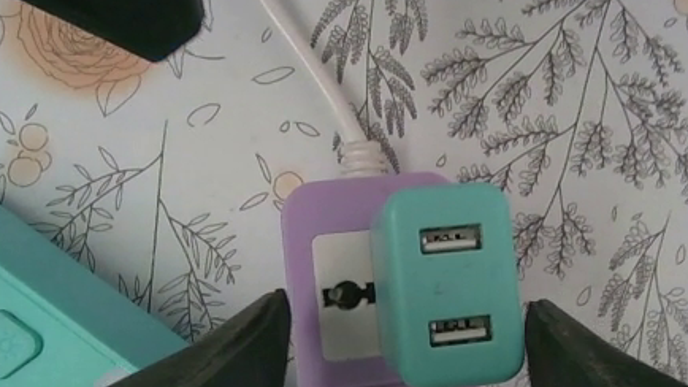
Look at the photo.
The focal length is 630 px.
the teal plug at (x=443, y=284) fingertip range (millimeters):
30
